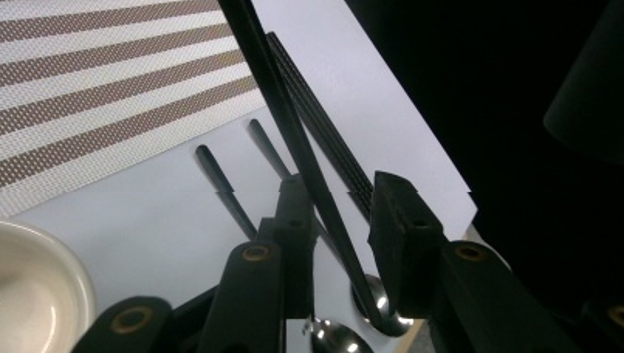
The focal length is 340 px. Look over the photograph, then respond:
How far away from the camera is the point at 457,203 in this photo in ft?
1.185

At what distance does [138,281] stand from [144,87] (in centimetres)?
11.3

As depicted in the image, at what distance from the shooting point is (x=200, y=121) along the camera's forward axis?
217mm

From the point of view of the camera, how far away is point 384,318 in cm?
23.1

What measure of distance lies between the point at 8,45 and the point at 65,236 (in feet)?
0.335

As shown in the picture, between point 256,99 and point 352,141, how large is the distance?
0.306 ft

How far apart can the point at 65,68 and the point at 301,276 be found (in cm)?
18.7

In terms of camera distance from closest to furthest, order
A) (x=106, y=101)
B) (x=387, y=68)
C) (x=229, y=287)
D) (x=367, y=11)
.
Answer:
(x=229, y=287) < (x=106, y=101) < (x=387, y=68) < (x=367, y=11)

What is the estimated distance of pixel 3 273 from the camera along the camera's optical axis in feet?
0.431

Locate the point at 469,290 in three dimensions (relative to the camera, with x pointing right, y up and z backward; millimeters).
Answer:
(28, -20, -60)

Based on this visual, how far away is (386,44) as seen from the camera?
0.435 m

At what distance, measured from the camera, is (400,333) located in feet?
0.752

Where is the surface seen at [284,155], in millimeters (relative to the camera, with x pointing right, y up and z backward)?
(-20, 15, -247)

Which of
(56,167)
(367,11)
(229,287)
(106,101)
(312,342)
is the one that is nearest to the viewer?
(229,287)

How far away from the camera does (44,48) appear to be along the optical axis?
0.582 ft

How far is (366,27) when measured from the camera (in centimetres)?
41.0

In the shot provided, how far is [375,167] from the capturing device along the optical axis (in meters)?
0.303

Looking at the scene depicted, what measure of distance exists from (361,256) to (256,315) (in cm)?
21.1

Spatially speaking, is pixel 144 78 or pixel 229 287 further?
pixel 144 78

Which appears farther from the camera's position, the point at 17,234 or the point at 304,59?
the point at 304,59

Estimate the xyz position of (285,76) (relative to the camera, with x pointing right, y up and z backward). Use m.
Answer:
(-0.021, 0.080, -0.270)

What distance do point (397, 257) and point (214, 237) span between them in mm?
140
